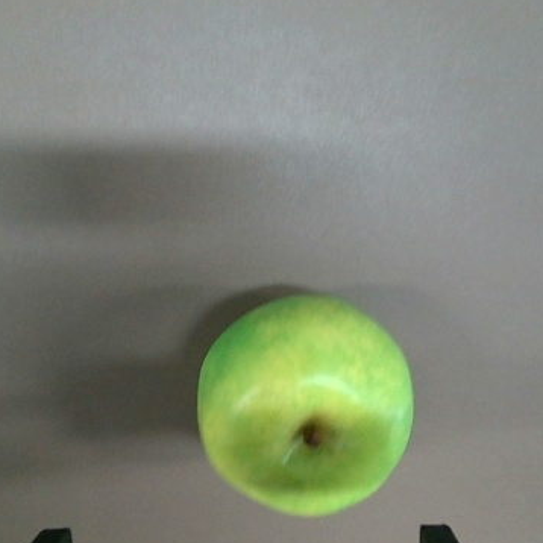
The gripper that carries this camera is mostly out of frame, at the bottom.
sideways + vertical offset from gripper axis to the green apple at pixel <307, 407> Right by 1.9 cm, up by 2.7 cm.
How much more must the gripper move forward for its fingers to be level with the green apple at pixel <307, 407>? Roughly 4.0 cm.
